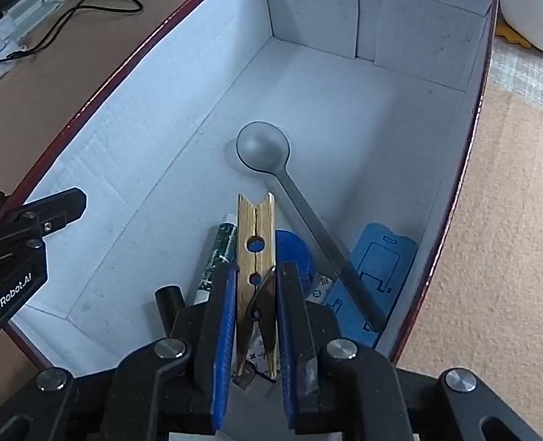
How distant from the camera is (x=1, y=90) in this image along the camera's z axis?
37.5cm

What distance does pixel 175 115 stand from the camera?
10.39 inches

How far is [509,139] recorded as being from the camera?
0.860ft

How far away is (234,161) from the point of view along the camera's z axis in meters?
0.282

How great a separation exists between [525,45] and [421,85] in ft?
0.485

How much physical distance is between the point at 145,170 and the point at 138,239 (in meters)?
0.049

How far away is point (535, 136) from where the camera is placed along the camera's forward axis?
0.259 m

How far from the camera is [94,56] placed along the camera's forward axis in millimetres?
371

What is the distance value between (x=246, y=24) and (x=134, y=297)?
23.1 cm

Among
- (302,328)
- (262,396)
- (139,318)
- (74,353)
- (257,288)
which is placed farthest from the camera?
(139,318)

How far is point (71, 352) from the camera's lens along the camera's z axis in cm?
18.4

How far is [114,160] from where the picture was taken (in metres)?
0.227

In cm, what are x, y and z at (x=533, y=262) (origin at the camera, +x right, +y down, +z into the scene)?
(18.0, 3.4, 22.0)

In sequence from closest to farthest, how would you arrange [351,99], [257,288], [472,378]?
[472,378] → [257,288] → [351,99]

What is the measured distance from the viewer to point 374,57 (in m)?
0.303

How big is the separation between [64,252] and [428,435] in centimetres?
22.0

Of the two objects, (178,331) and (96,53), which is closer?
(178,331)

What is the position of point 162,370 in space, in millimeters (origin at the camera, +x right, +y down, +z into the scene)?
(-22, 32, 75)

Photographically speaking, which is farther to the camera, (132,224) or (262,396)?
(132,224)

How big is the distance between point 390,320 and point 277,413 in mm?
83

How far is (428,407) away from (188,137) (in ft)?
0.864

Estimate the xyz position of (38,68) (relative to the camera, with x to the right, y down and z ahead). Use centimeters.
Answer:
(-28.4, -17.8, 38.0)

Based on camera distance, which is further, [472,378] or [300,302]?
[300,302]
